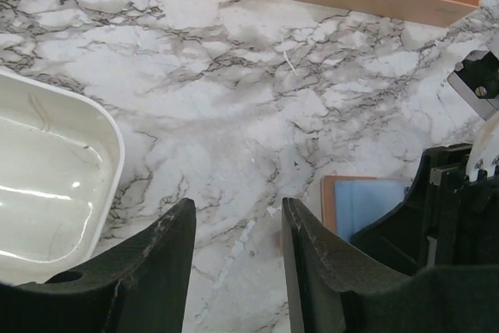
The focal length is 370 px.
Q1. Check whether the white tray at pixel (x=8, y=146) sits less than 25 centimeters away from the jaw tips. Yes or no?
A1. yes

